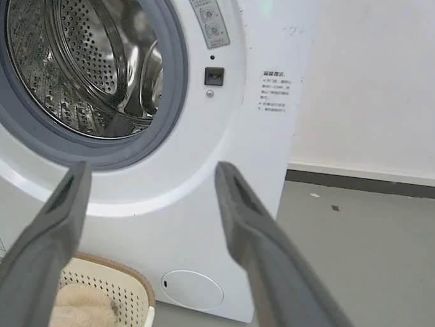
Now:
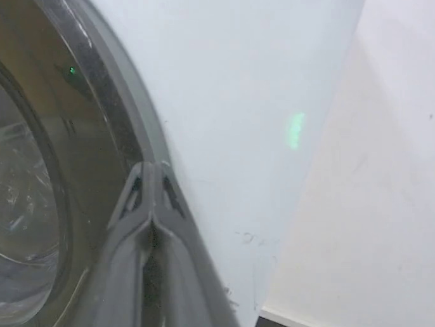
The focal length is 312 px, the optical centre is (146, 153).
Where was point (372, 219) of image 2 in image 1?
[379, 62]
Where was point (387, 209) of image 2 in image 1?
[391, 50]
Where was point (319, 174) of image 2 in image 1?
[329, 32]
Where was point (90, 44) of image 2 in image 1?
out of view
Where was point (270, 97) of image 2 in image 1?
out of view
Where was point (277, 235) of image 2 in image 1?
[308, 22]
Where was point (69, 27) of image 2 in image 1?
out of view
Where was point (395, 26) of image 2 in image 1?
out of view
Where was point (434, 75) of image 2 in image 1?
out of view
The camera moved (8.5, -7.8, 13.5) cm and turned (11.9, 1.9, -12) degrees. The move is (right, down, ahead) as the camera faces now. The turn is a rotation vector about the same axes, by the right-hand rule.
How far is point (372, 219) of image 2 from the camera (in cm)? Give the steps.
In image 1: (379, 62)
Lens distortion: too large to triangulate
Estimated depth ~ 60.7 cm
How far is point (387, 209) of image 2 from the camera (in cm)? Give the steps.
In image 1: (391, 50)
Lens distortion: too large to triangulate
Estimated depth ~ 59.3 cm
